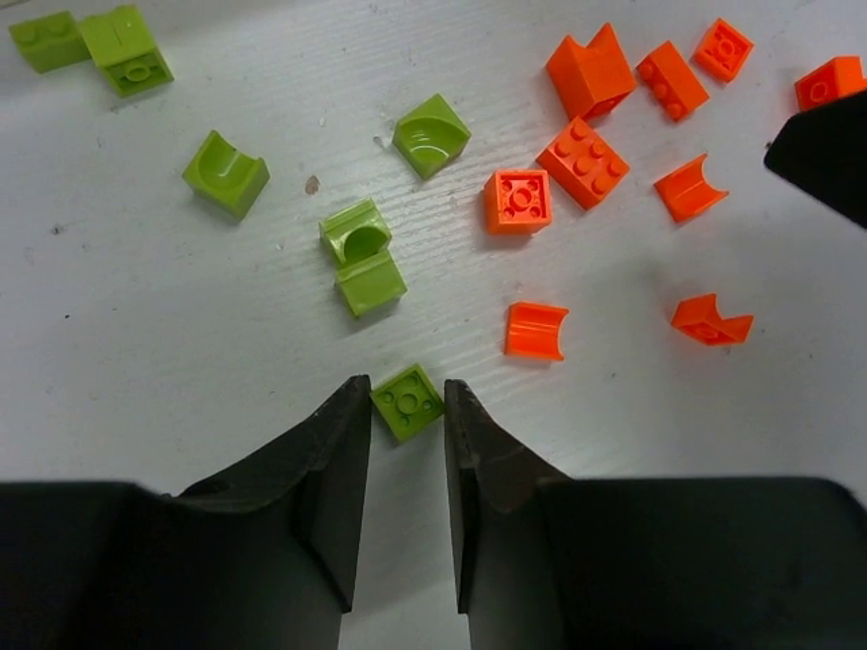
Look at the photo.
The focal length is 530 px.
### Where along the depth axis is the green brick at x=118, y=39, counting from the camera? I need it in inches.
5.3

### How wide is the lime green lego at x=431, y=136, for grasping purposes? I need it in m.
0.019

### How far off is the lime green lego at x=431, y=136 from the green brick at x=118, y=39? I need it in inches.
3.4

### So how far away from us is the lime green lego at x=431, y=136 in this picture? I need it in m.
0.155

